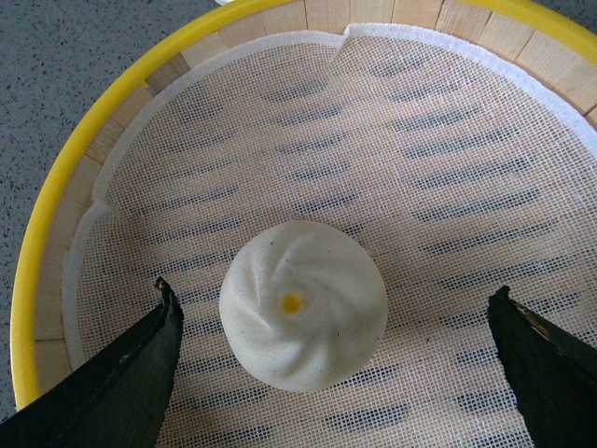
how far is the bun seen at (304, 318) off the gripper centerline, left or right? 0.3 inches to the left.
